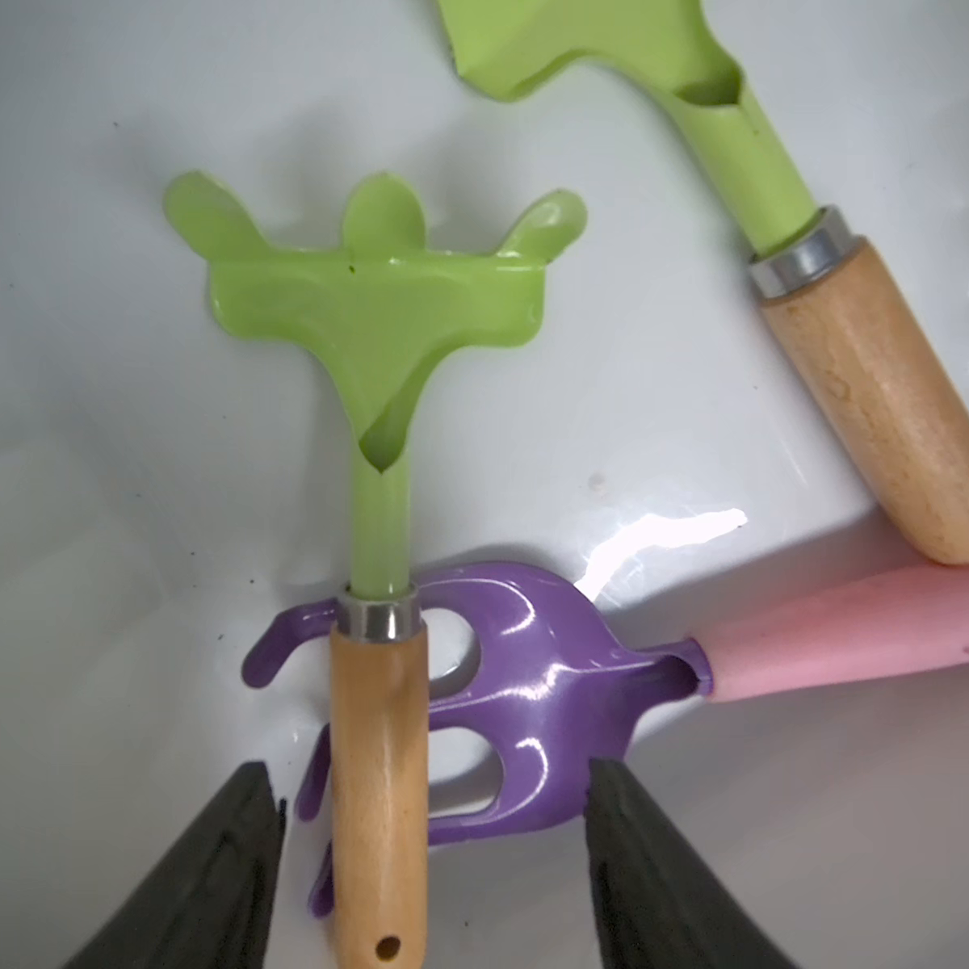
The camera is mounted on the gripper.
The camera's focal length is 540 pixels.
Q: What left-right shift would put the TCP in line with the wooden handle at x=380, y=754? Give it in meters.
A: left 0.011 m
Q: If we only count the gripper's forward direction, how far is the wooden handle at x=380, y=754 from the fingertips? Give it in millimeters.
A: approx. 17 mm
